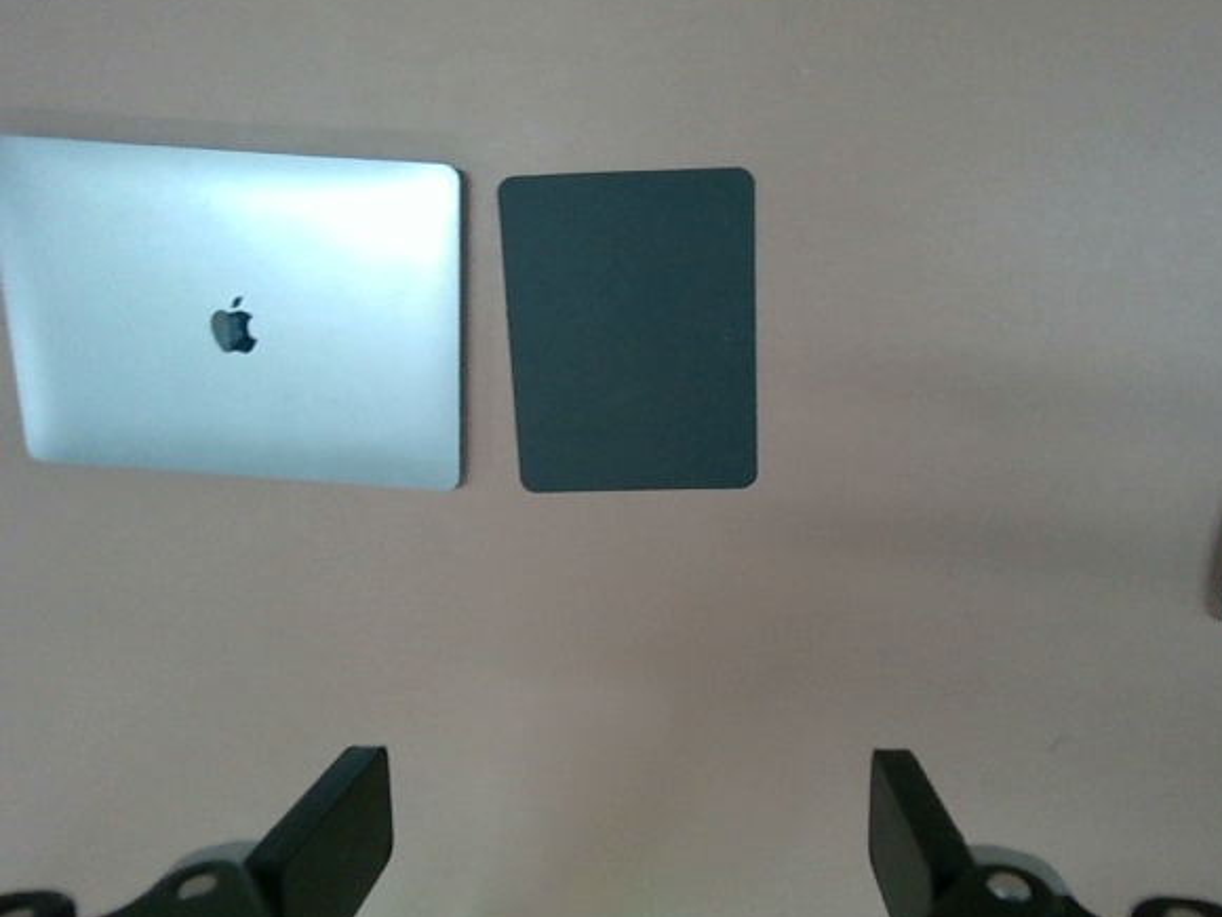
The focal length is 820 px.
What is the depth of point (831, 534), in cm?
57.5
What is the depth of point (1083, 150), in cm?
50.6
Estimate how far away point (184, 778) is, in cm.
63.8
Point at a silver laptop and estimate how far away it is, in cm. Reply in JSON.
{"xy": [222, 310], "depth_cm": 53.5}
